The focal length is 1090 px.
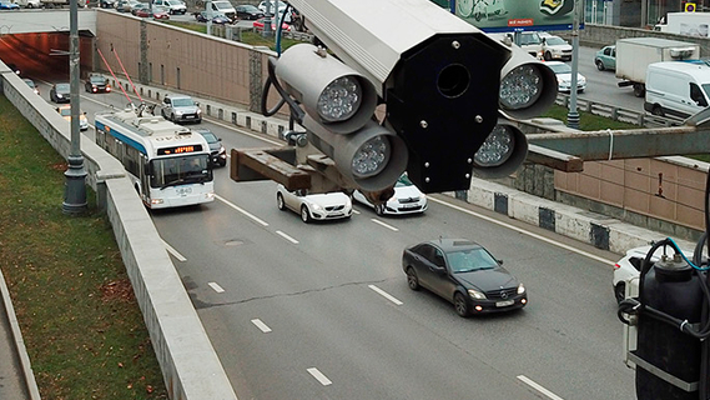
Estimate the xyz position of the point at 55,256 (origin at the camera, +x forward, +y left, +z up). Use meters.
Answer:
(23.41, 6.42, -1.21)

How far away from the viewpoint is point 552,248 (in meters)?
25.4

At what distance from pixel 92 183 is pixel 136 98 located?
29.2 m

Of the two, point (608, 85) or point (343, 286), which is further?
point (608, 85)

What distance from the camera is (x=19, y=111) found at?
144 ft

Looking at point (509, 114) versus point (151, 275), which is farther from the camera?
point (151, 275)

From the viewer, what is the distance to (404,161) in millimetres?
4254

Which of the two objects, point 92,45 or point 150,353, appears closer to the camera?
point 150,353

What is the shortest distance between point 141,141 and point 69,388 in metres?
15.5

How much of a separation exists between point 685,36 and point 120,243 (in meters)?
37.1

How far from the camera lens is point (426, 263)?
21592 millimetres

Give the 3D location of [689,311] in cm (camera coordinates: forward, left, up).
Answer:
(400, -121, -40)

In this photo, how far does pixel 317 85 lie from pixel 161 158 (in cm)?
2657

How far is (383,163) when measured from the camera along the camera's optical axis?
4.30 meters

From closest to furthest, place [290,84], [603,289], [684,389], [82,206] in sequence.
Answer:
[684,389] < [290,84] < [603,289] < [82,206]

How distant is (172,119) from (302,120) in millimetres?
43669

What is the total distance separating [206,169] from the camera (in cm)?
3086

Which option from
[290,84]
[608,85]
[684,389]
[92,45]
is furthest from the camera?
[92,45]

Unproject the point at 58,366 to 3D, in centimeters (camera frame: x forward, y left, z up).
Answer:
(1707, 463, -259)

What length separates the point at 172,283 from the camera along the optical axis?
60.4ft

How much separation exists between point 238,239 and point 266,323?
7.21 metres

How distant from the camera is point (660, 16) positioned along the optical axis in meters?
74.7

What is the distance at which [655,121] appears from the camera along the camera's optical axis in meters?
33.5
